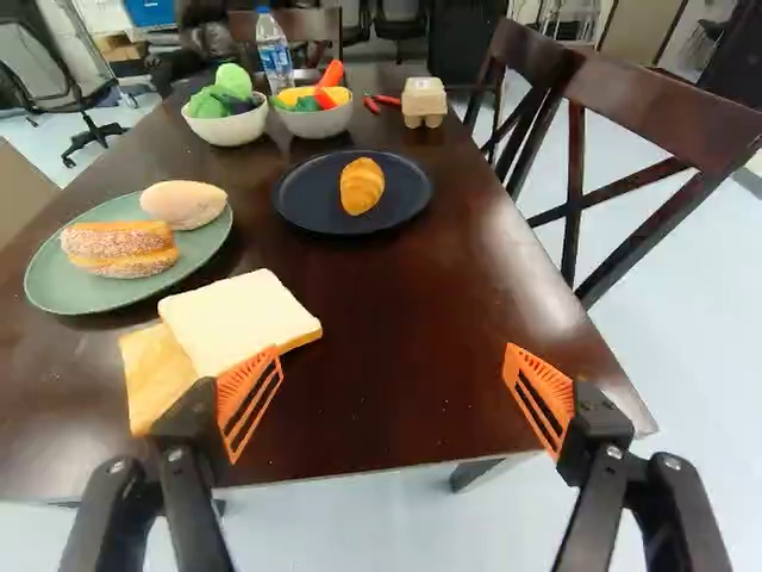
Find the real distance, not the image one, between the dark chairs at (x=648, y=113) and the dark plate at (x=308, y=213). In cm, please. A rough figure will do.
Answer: 52 cm.
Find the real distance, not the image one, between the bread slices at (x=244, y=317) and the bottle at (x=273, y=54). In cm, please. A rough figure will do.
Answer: 56 cm.
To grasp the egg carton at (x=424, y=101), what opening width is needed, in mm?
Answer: 98 mm.
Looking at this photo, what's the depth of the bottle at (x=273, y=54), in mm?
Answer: 534 mm.
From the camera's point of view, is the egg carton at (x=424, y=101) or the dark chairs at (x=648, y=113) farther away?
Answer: The egg carton.
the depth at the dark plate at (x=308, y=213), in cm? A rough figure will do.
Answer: 43 cm.
